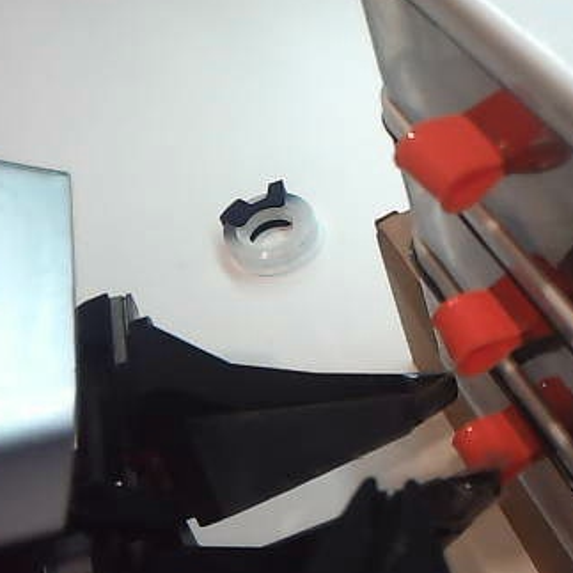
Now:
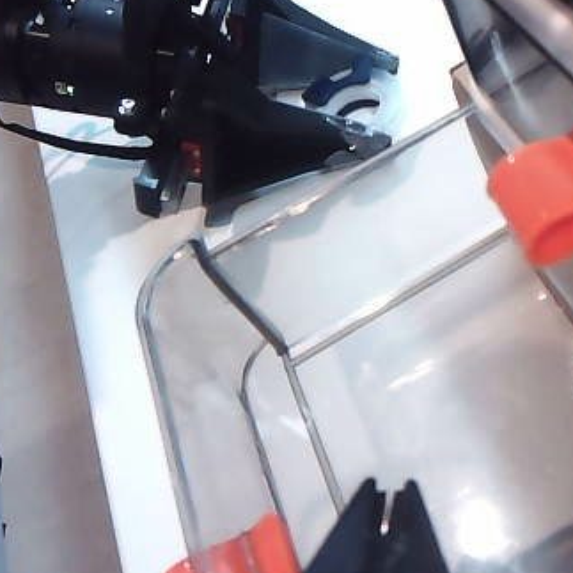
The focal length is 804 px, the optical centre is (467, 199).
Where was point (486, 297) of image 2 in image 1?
hidden
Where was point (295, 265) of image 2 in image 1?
hidden
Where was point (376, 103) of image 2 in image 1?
[289, 228]
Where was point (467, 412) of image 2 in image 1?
hidden
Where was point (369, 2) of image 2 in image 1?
[284, 136]
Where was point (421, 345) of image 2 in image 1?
hidden
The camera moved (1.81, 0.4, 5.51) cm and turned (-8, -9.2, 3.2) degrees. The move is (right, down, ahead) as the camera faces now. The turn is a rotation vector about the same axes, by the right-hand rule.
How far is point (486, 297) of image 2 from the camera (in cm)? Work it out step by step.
Match in image 1: hidden, so can't triangulate
Depth ≈ 31.1 cm
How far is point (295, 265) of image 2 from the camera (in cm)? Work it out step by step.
Match in image 1: hidden, so can't triangulate
Depth ≈ 34.9 cm
